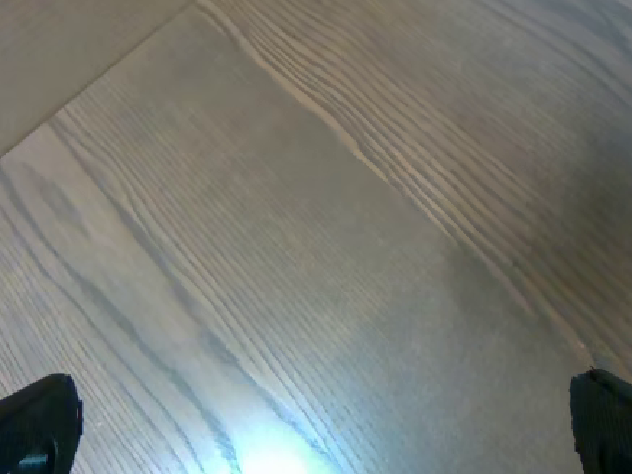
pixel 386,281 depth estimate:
380 millimeters.
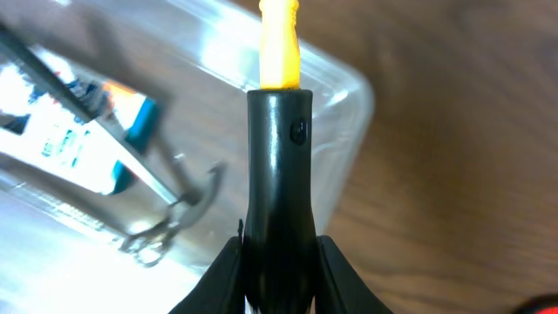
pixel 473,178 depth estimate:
254 millimeters.
